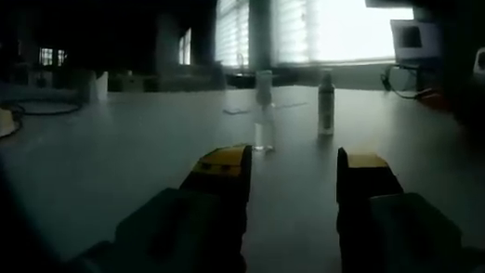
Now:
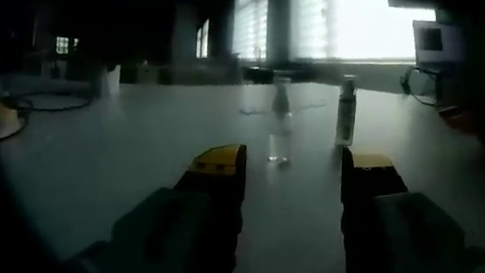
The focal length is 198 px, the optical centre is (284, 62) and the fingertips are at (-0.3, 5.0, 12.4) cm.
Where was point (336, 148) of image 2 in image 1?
[319, 137]
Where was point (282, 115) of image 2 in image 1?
[265, 105]
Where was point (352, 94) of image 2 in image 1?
[330, 86]
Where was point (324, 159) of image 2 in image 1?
[309, 148]
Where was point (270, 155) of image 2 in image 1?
[257, 145]
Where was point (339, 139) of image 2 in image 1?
[321, 129]
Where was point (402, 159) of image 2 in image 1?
[390, 152]
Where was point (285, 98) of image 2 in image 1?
[268, 89]
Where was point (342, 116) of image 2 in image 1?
[322, 106]
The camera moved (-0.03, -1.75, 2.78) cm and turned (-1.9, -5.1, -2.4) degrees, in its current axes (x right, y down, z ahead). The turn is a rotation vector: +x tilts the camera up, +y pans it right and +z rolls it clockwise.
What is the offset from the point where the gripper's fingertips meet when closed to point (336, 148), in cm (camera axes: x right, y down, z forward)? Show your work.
In image 1: (319, 137)
Lens distortion: too large to triangulate
Depth ≈ 30.1 cm
Right of the camera ≈ 8.7 cm
Down from the camera ≈ 14.3 cm
From the fingertips = (right, down, depth) − fingertips = (8.7, 14.3, 30.1) − (-0.3, 5.0, 12.4) = (9.0, 9.3, 17.7) cm
If I closed now, would that point be between the fingertips? no
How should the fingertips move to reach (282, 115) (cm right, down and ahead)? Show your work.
In image 1: (265, 105)
Lens distortion: small
With the camera's turn undone = (265, 105) rotated by (1.9, 5.1, 2.4) degrees = (281, 98)
Shift in y = 98 − 115 = -17 px
Pixels from centre = 98 − 62 = 36 px
Depth = (focal length × move down − pixels from centre × move ahead) / shift = (198 × (-1.75) − 36 × 2.78) / (-17) = (-346.5 − 100.08) / (-17) = -446.58 / (-17) = 26.3 cm
Right of the camera = (x − centre x) × depth / focal length = (282 − 284) × 26.3 / 198 = -0.3 cm
Down from the camera = (y − centre y) × depth / focal length = (115 − 62) × 26.3 / 198 = 7.0 cm
From the fingertips = (right, down, depth) − fingertips = (-0.3, 7.0, 26.3) − (-0.3, 5.0, 12.4) = (0.0, 2.0, 13.9) cm
If I closed now, would that point be between the fingertips? no
